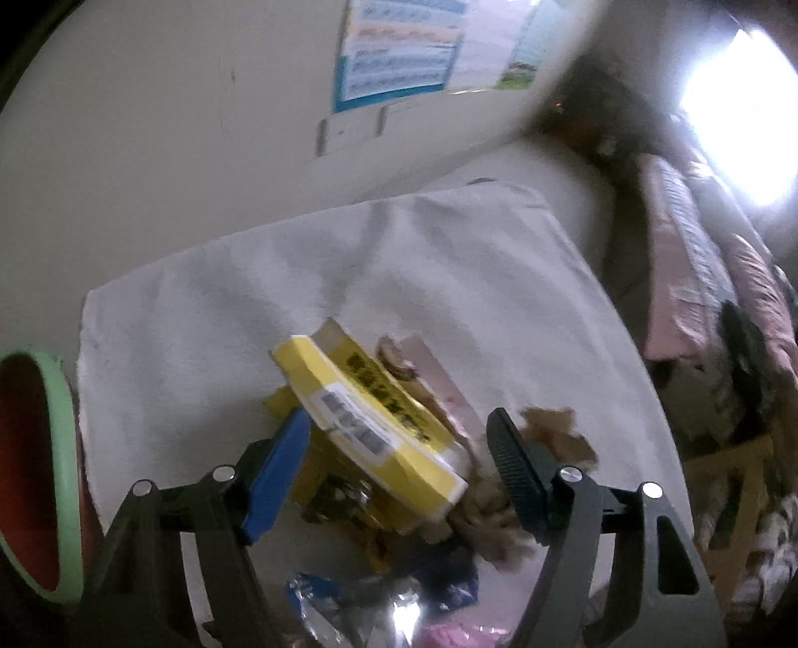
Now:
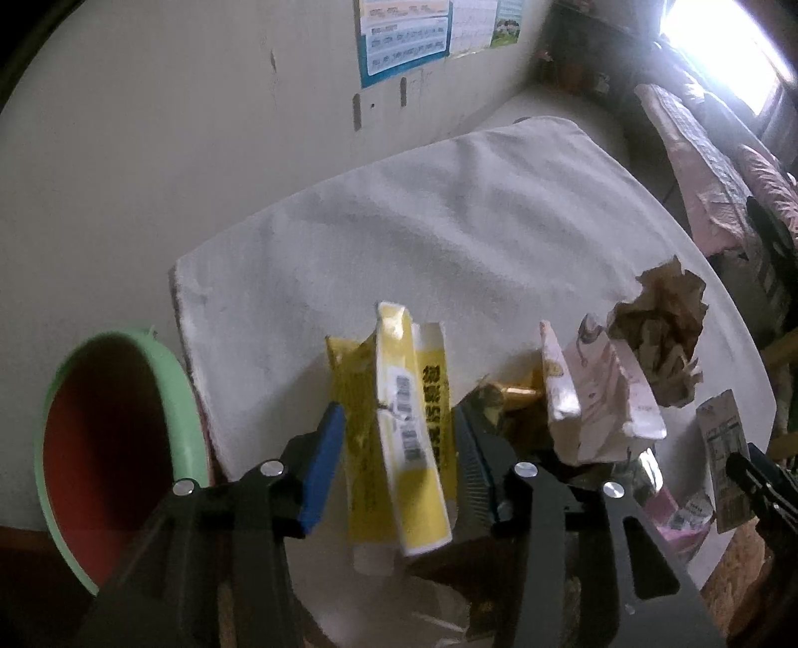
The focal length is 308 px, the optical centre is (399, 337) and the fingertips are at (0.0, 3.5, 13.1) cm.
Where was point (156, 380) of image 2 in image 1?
[49, 410]
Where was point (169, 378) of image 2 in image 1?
[59, 412]
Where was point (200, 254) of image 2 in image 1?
[102, 296]
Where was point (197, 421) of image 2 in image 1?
[74, 458]
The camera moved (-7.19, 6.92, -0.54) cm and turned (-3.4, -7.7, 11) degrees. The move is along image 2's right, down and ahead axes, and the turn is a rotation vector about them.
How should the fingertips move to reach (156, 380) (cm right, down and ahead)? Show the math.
Same point in image 1: (49, 410)
Lens distortion: too large to triangulate
Depth: about 14.0 cm
Right of the camera: about -14.5 cm
Down from the camera: about 2.5 cm
From the fingertips = (right, down, depth) - fingertips = (-14.5, 2.5, 14.0) - (0.0, 3.5, 13.1) = (-14.5, -1.0, 0.9) cm
Would the fingertips close on that exact spot? no
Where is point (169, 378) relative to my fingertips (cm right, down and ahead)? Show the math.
Same point in image 1: (59, 412)
Lens distortion: too large to triangulate
Depth: about 14.5 cm
Right of the camera: about -13.8 cm
Down from the camera: about 2.4 cm
From the fingertips = (right, down, depth) - fingertips = (-13.8, 2.4, 14.5) - (0.0, 3.5, 13.1) = (-13.8, -1.1, 1.4) cm
Would the fingertips close on that exact spot? no
